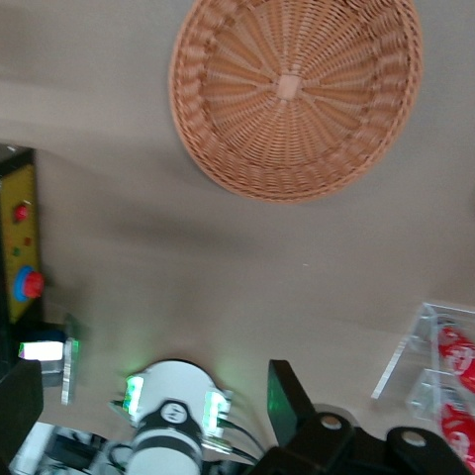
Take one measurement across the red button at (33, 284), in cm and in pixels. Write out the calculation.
Physical size ≈ 4.0 cm
Edges: (30, 297), (36, 273)
Apparent size = √((36 - 30)² + (297 - 273)²) = 25 px
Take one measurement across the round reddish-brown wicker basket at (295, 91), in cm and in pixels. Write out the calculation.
Physical size ≈ 28.7 cm
Edges: (171, 101), (414, 101)
Apparent size = 414 - 171 = 243 px
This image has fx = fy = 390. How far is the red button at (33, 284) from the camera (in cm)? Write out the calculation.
Distance from the camera = focal length · physical size / apparent size = 390 · 4.0 / 25 = 62.4 cm
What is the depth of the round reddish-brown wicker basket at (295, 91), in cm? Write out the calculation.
Distance from the camera = focal length · physical size / apparent size = 390 · 28.7 / 243 = 46.1 cm
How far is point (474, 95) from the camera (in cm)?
48.6
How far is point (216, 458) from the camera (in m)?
0.825
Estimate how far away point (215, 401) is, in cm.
73.2
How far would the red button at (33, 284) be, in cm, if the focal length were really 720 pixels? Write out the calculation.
Distance from the camera = focal length · physical size / apparent size = 720 · 4.0 / 25 = 115.2 cm
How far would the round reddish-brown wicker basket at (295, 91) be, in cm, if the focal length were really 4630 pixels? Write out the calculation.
Distance from the camera = focal length · physical size / apparent size = 4630 · 28.7 / 243 = 546.8 cm
